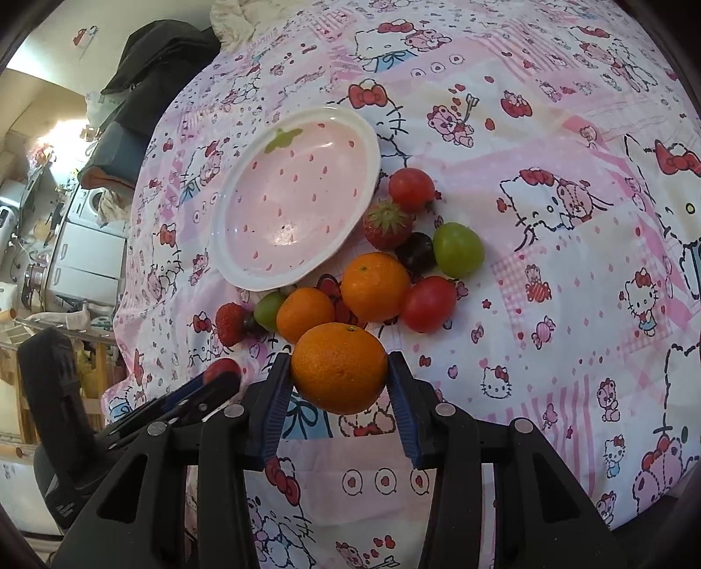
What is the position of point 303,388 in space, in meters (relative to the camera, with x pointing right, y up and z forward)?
(-0.014, -0.038, 0.100)

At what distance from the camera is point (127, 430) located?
133mm

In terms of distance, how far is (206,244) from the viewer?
308 millimetres

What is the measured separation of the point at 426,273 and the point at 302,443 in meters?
0.144

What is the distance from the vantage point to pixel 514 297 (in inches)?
5.08

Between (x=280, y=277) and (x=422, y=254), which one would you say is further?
(x=280, y=277)

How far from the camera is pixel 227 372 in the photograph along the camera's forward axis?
185mm

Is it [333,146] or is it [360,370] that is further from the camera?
[333,146]

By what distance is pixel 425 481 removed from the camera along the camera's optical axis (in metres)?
0.120

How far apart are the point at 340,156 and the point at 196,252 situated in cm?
22.1

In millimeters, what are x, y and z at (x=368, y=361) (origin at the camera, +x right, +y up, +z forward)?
(11, -27, 100)

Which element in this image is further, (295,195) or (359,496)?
(295,195)

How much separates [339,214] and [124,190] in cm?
57.0

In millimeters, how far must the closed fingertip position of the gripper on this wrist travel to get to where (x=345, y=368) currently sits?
34

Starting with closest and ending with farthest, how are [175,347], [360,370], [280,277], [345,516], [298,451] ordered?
[360,370] < [345,516] < [298,451] < [280,277] < [175,347]

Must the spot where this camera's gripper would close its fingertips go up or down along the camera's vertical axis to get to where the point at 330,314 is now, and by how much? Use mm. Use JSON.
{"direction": "up", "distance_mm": 21}

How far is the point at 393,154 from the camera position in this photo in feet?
0.666

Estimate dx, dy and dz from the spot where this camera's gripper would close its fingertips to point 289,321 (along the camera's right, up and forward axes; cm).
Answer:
(-3.5, 1.5, 5.5)

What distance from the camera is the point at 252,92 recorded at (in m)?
0.349

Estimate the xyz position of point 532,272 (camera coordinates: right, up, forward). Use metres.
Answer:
(0.109, 0.010, 0.123)

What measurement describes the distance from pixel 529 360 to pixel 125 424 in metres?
0.268

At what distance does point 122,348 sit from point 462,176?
527mm

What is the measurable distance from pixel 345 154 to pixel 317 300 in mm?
144

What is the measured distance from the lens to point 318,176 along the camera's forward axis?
0.246 meters

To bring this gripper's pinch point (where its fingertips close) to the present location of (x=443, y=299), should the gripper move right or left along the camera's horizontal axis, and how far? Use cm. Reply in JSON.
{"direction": "right", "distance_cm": 5.7}

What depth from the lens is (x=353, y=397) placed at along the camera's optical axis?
0.315 feet

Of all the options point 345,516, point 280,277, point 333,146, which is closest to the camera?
point 345,516
